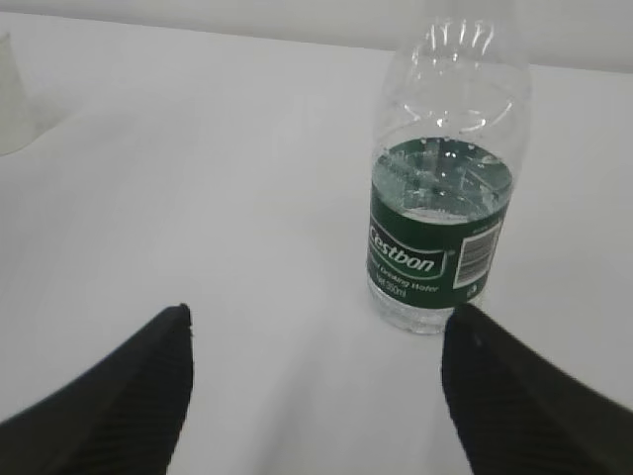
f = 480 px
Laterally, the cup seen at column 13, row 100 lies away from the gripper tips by 9.0 inches left.
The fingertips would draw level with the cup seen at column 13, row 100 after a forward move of 11.4 inches.
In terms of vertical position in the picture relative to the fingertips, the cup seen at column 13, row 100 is further up.
